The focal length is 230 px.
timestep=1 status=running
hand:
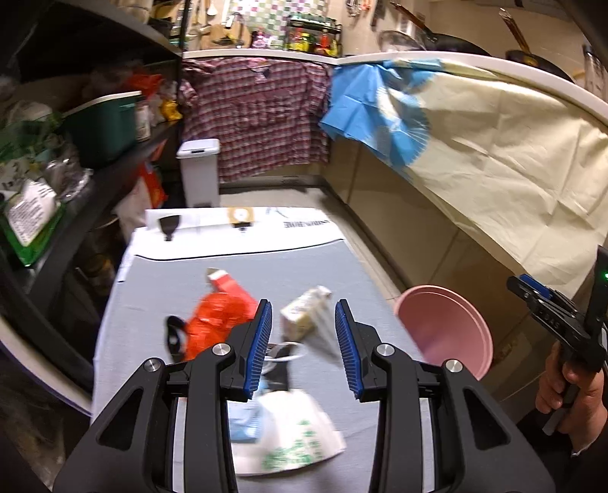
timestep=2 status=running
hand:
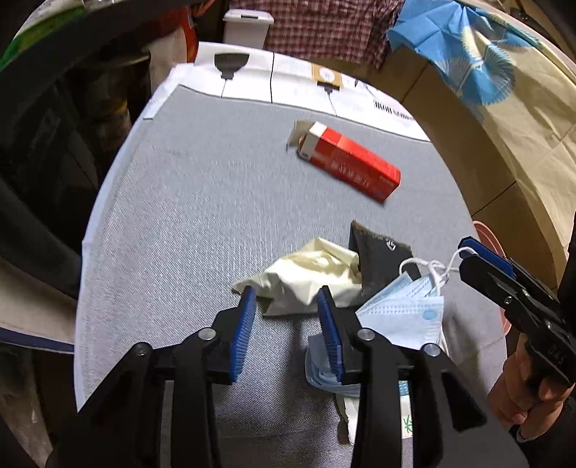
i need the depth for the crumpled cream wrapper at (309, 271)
14 centimeters
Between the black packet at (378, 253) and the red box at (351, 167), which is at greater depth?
the red box
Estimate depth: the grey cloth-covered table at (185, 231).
15 centimeters
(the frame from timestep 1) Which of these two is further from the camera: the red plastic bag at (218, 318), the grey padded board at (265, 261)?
the grey padded board
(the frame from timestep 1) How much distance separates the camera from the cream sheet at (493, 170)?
36 centimeters
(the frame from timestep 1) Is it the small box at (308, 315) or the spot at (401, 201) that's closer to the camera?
the small box at (308, 315)
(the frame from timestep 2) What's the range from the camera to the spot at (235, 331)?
8 centimeters
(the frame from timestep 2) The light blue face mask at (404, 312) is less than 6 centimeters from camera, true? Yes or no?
no
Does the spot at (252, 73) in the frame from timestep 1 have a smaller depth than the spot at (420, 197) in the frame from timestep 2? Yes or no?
no
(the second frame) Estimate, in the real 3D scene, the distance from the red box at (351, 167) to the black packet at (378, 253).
9 centimeters
